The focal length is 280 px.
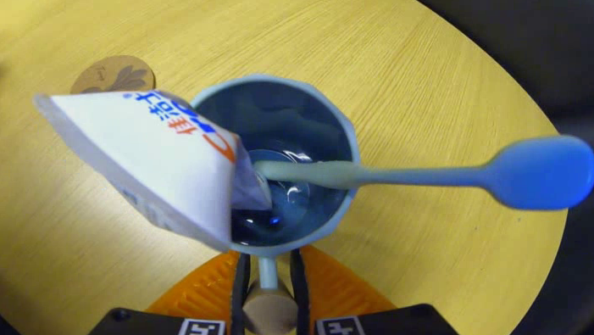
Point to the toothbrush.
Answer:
[430, 175]

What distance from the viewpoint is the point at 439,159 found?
0.240 meters

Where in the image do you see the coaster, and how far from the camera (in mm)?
[113,75], 189 mm

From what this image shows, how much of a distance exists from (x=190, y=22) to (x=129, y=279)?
0.893 ft

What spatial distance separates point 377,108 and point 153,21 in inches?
9.88

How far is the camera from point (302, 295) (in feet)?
0.321

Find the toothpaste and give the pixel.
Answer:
(147, 155)

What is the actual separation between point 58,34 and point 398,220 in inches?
16.07

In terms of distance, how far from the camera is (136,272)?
0.509 feet

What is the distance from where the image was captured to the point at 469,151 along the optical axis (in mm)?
254

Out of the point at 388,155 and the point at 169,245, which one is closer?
the point at 169,245

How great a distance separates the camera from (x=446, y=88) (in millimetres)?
277

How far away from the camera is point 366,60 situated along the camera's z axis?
0.852ft

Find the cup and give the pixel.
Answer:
[319, 100]

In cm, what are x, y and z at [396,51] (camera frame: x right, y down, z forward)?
(12.1, -14.8, 27.7)

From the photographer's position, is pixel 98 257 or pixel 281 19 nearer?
pixel 98 257

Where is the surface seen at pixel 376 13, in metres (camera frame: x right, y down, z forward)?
(0.112, -0.225, 0.296)

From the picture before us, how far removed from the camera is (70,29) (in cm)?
18.5

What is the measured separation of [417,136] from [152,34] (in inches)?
11.19

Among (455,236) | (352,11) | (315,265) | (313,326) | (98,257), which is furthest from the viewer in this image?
(352,11)

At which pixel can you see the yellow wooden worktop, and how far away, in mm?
[252,7], 251 mm

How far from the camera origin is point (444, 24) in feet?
1.099
